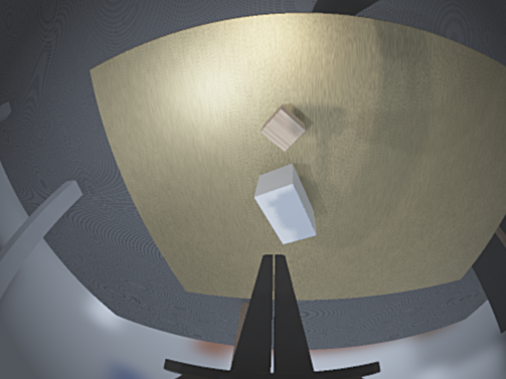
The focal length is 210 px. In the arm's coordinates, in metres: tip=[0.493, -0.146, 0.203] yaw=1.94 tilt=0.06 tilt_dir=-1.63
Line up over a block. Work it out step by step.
Block: at (283, 128)
Going straight down, the gripper lands at: (283, 134)
Gap right in the image ≈ 0.000 m
Gap up in the image ≈ 0.010 m
Image right, in the arm's axes = (cos(yaw), sin(yaw)) = (cos(1.94), sin(1.94)) = (-0.361, 0.933)
Image up, in the arm's axes = (-sin(yaw), cos(yaw)) = (-0.933, -0.361)
Move = gap right * image right + gap up * image up = 0.000 * (-0.361, 0.933) + 0.010 * (-0.933, -0.361) = (-0.009, -0.004) m
New position = tip + move = (0.493, -0.146) + (-0.009, -0.004) = (0.484, -0.150) m
Distance to move = sqrt((-0.009)^2 + (-0.004)^2) = 0.010 m
Lined up before moving (within 0.02 m)? 0.010 < 0.02, so yes
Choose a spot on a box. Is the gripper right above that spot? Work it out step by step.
Box: at (286, 204)
Going straight down, the gripper lands at: (283, 134)
Gap right in the image ≈ 0.008 m
Gap up in the image ≈ -0.107 m
Image right, in the arm's axes = (cos(yaw), sin(yaw)) = (cos(1.94), sin(1.94)) = (-0.361, 0.933)
Image up, in the arm's axes = (-sin(yaw), cos(yaw)) = (-0.933, -0.361)
Move = gap right * image right + gap up * image up = 0.008 * (-0.361, 0.933) + (-0.107) * (-0.933, -0.361) = (0.097, 0.046) m
New position = tip + move = (0.493, -0.146) + (0.097, 0.046) = (0.590, -0.100) m
Distance to move = sqrt(0.097^2 + 0.046^2) = 0.107 m
Lined up (within 0.02 m)? 0.107 >= 0.02, so no
